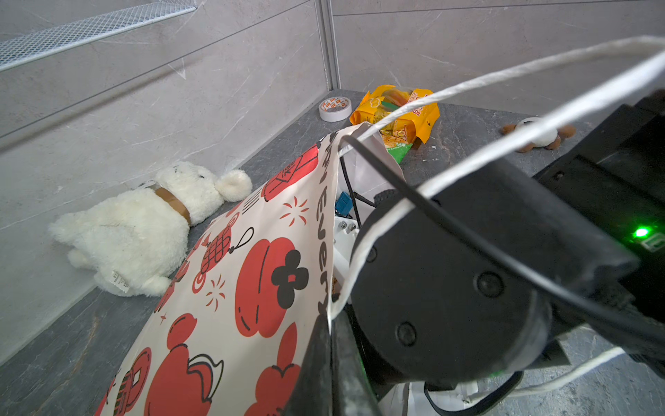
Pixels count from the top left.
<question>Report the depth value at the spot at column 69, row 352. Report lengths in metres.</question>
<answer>roughly 0.328 metres</answer>
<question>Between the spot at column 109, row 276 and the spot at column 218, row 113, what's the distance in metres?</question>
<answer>roughly 0.350 metres</answer>
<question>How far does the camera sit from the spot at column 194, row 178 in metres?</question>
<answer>roughly 0.422 metres</answer>
